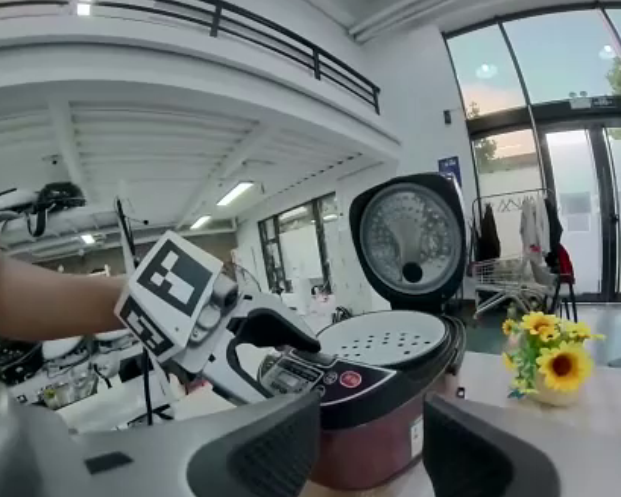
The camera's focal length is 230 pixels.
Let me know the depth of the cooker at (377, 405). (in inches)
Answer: 7.3 in.
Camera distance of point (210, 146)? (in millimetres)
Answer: 2970 mm.
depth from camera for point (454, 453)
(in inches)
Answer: 1.7 in.
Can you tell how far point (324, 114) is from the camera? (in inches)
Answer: 95.0 in.
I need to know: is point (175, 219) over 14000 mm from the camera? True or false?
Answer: False.
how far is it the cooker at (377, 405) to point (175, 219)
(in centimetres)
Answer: 690.5 cm.
